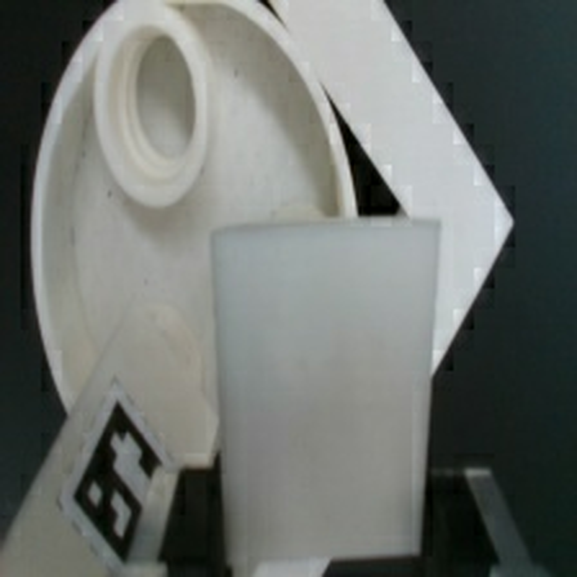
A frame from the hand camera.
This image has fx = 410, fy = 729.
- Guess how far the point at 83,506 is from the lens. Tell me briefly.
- Looks like 10.4 cm.
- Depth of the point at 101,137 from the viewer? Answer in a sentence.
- It's roughly 13.0 cm from the lens.
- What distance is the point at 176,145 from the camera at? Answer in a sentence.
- The depth is 14.3 cm.
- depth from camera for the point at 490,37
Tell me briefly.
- Close to 14.7 cm.
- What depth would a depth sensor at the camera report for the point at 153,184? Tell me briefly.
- 13.6 cm, roughly.
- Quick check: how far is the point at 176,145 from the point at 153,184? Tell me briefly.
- 1.3 cm
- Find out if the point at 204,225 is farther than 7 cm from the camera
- Yes.
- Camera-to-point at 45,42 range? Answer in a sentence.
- It's roughly 14.2 cm from the lens.
